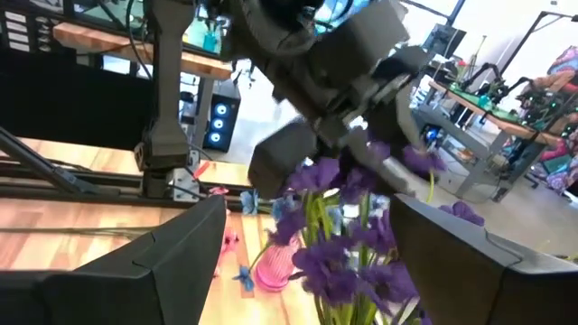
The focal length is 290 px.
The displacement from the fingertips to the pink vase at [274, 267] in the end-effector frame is 33 mm left, 288 mm down and 302 mm forward.
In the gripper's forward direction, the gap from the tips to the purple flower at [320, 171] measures 89 mm.
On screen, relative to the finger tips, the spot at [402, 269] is lower.
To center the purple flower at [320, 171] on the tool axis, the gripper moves 12 mm right and 22 mm down.
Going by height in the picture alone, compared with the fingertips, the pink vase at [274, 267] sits lower.
